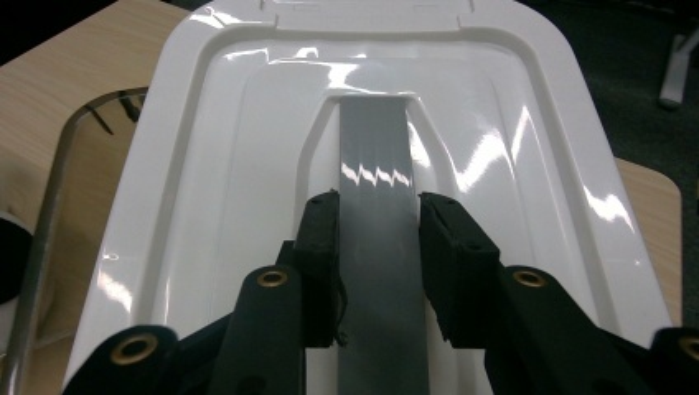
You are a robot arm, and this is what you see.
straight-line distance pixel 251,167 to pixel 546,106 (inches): 5.6
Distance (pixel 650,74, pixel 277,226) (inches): 75.5
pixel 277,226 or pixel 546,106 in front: pixel 277,226
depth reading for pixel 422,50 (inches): 7.4
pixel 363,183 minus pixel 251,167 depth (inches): -1.3
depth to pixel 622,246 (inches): 4.7
